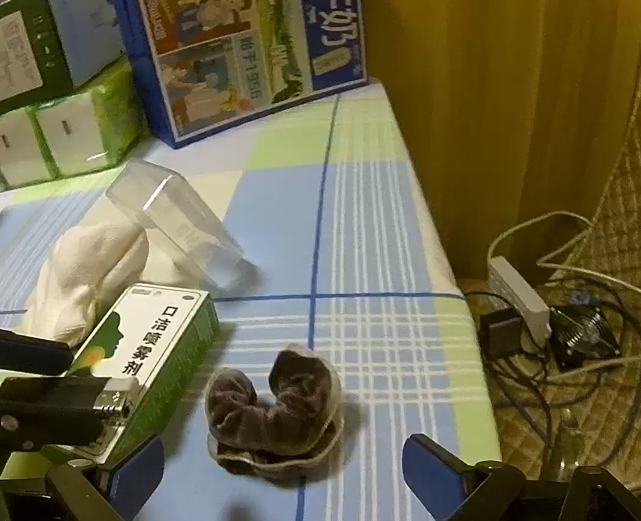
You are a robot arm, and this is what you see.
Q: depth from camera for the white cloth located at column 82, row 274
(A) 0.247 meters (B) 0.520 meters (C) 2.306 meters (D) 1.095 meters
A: A
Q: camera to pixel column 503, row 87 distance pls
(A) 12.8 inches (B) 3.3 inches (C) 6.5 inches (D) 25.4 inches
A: D
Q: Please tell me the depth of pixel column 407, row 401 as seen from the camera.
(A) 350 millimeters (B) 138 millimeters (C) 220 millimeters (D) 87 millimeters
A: C
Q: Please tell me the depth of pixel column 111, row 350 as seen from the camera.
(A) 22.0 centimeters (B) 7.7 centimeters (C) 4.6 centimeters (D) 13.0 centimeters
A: A
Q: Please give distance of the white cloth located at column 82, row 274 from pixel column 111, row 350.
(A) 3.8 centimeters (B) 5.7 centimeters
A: B
